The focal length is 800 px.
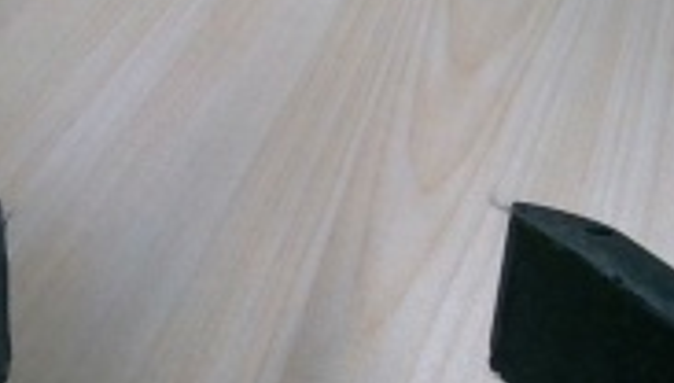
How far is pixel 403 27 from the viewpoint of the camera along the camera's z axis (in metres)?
0.225

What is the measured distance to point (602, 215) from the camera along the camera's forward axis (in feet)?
0.650

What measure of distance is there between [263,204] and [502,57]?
8.5cm

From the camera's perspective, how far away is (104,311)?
153 millimetres

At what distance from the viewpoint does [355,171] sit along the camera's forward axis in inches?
7.46

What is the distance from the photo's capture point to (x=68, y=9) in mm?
203

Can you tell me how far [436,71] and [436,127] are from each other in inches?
0.79

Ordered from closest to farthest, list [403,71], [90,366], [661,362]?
[661,362] → [90,366] → [403,71]

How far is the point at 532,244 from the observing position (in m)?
0.099

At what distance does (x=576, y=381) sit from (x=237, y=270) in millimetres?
88

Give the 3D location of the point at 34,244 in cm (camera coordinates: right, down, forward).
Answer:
(-6.3, 1.1, 15.8)

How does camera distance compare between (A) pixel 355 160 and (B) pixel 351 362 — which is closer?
(B) pixel 351 362

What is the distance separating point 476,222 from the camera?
0.188 metres

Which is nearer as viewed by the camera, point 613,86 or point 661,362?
point 661,362

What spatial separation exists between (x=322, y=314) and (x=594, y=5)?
0.138m

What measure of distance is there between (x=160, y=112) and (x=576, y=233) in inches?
4.58

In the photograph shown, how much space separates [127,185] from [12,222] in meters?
0.026

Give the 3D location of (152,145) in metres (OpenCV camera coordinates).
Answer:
(-0.043, -0.011, 0.181)

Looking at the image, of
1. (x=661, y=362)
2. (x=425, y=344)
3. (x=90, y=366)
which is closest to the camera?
(x=661, y=362)

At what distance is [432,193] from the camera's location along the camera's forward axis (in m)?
0.190

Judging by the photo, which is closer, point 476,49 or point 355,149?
point 355,149

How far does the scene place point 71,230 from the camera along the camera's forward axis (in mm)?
162

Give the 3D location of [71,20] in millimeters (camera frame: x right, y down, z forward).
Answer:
(-69, -45, 200)
